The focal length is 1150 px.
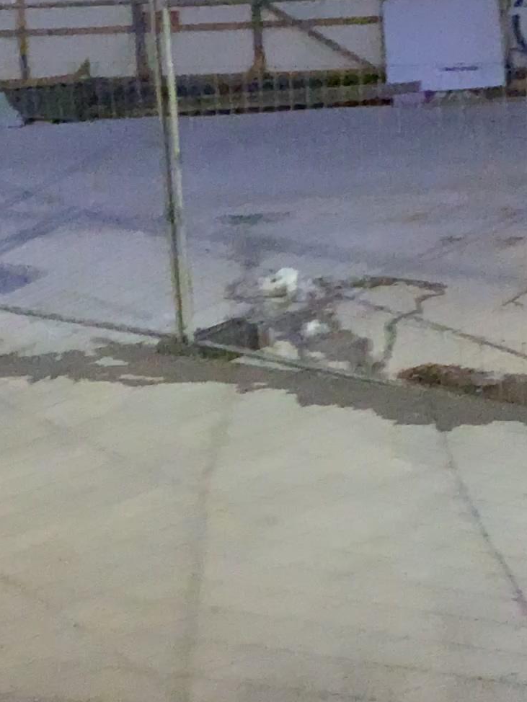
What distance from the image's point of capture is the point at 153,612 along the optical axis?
323 cm

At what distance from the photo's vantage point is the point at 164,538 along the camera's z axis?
377cm

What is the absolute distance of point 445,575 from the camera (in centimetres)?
330

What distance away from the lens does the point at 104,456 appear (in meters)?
4.62

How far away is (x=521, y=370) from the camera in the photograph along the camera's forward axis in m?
4.83

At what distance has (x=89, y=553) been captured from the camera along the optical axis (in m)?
3.69

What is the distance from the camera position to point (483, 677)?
2722mm

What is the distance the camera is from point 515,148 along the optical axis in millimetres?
4742

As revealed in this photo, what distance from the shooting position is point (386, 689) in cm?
271

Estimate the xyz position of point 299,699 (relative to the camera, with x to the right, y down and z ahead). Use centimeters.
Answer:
(9, 83, 270)
